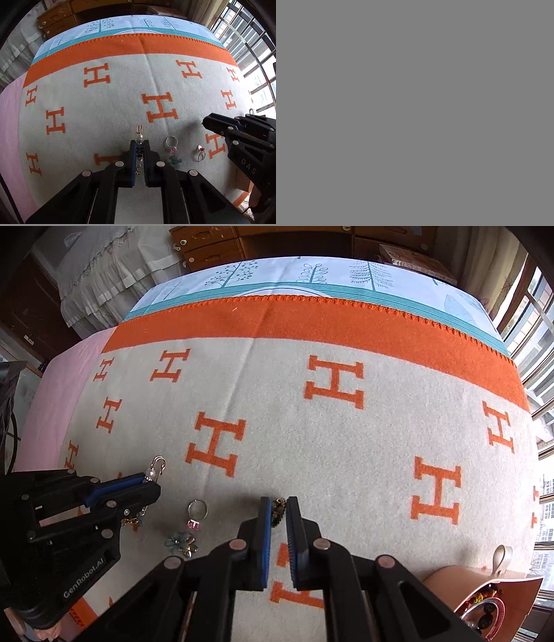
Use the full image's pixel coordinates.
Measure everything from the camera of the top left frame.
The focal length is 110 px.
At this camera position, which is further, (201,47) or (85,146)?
(201,47)

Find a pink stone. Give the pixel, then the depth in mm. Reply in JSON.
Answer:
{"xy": [171, 144], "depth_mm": 142}

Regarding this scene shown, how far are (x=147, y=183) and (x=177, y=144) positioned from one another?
92 millimetres

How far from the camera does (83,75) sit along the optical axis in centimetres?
16.0

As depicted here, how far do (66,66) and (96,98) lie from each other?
0.114 m

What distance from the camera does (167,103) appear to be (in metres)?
0.156

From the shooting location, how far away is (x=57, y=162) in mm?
124

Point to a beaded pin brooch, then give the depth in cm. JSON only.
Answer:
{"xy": [139, 135], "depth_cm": 13.2}

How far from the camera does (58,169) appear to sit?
122mm

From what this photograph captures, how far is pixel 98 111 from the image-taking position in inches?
5.79

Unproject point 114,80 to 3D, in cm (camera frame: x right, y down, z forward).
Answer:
(-3.6, -5.8, 16.0)

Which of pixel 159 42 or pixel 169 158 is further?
pixel 159 42

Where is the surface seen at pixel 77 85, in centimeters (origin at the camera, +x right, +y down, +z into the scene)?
(-10.2, -5.3, 15.5)

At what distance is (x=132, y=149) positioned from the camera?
103mm

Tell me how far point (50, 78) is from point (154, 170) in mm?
244

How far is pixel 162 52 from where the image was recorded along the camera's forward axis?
0.181 metres

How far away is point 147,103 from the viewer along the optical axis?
154mm

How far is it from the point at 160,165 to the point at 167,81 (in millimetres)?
136

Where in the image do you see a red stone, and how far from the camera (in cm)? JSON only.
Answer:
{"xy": [201, 150], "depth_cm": 13.6}
